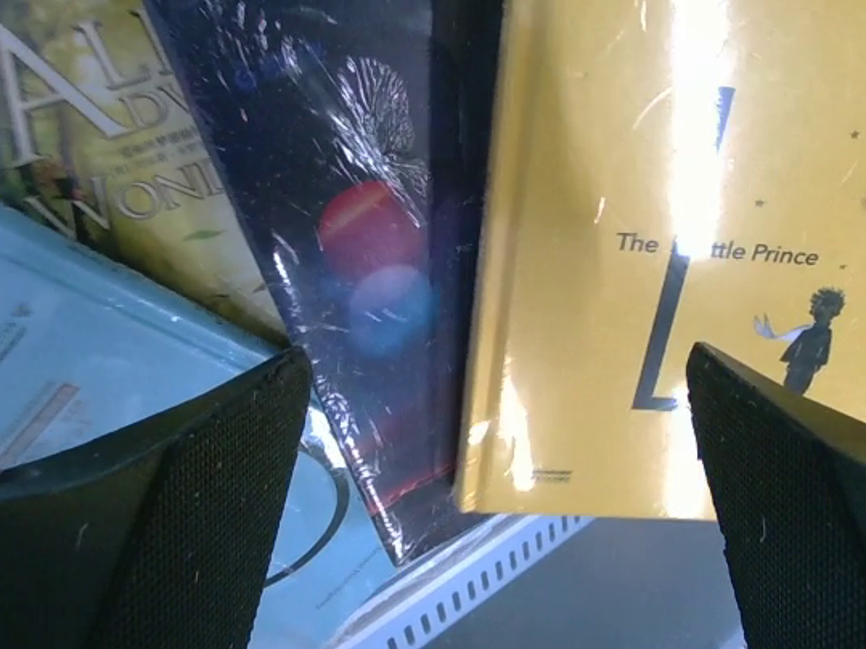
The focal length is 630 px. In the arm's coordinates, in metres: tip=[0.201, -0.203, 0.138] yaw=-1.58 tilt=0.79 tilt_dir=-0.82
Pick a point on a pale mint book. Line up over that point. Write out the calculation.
Pale mint book: at (90, 351)
Spot straight below the gripper: (379, 279)
Gap right in the picture ≈ -0.078 m
Gap up in the picture ≈ -0.015 m
Picture right, in the arm's axes = (cos(yaw), sin(yaw)) = (cos(-1.58), sin(-1.58)) = (-0.009, -1.000)
Picture up, in the arm's axes = (-sin(yaw), cos(yaw)) = (1.000, -0.009)
Move = gap right × picture right + gap up × picture up = -0.078 × (-0.009, -1.000) + (-0.015) × (1.000, -0.009) = (-0.014, 0.078) m
New position = tip + move = (0.201, -0.203) + (-0.014, 0.078) = (0.187, -0.125) m
Length of the move = √((-0.014)² + 0.078²) = 0.079 m
Lined up already (within 0.02 m)? 0.079 ≥ 0.02, so no
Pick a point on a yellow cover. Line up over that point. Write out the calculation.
Yellow cover: at (736, 61)
Spot straight below the gripper: (379, 279)
Gap right in the picture ≈ 0.070 m
Gap up in the picture ≈ 0.065 m
Picture right, in the arm's axes = (cos(yaw), sin(yaw)) = (cos(-1.58), sin(-1.58)) = (-0.009, -1.000)
Picture up, in the arm's axes = (-sin(yaw), cos(yaw)) = (1.000, -0.009)
Move = gap right × picture right + gap up × picture up = 0.070 × (-0.009, -1.000) + 0.065 × (1.000, -0.009) = (0.064, -0.071) m
New position = tip + move = (0.201, -0.203) + (0.064, -0.071) = (0.265, -0.274) m
Length of the move = √(0.064² + (-0.071)²) = 0.096 m
Lined up already (within 0.02 m)? 0.096 ≥ 0.02, so no
